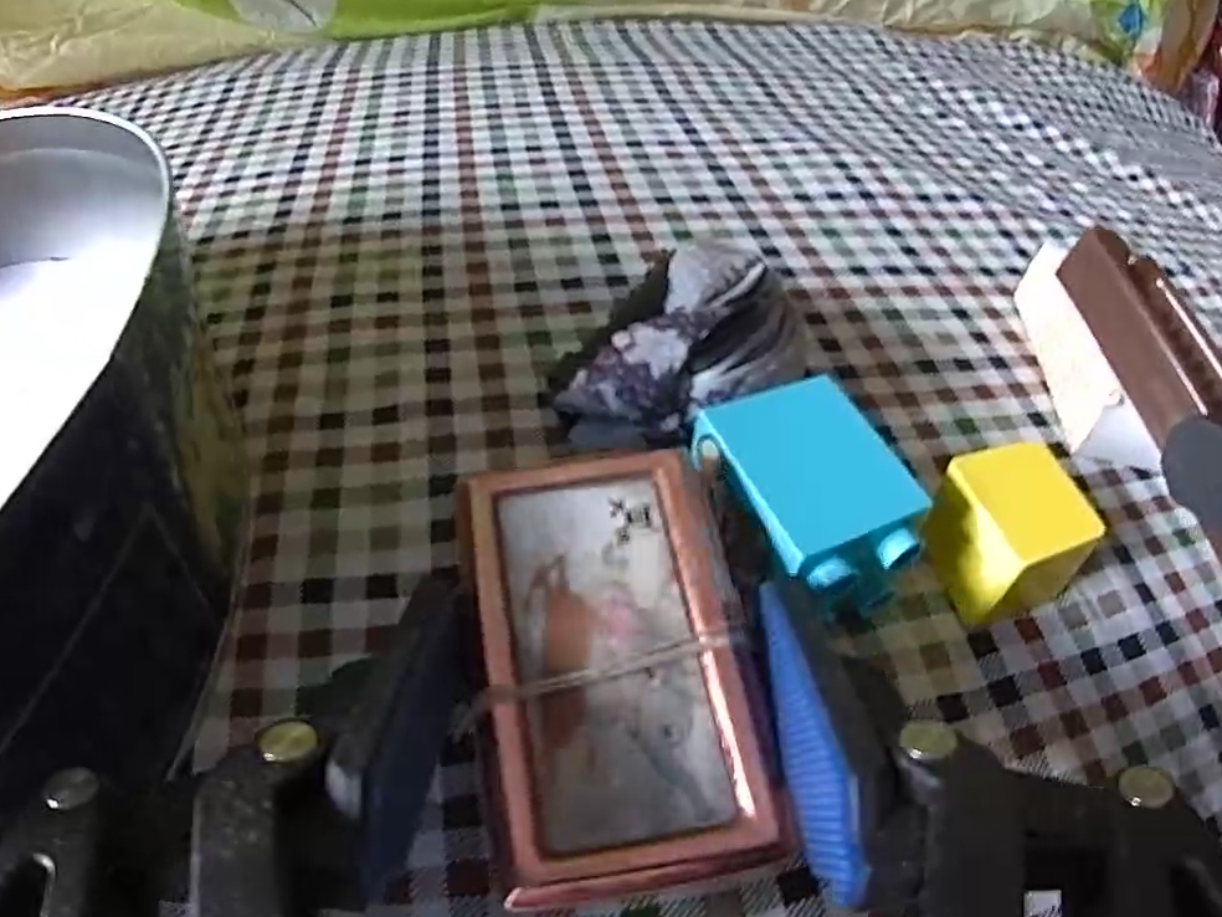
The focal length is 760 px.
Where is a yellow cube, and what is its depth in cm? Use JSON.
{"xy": [1007, 528], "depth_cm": 13.4}
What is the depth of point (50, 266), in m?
0.209
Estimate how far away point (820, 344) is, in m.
0.210
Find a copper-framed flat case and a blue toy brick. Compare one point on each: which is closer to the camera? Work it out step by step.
Copper-framed flat case: pixel (625, 672), depth ~ 10.6 cm
Blue toy brick: pixel (807, 472), depth ~ 13.4 cm
Depths: 10.6 < 13.4
Answer: copper-framed flat case
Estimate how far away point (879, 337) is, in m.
0.214
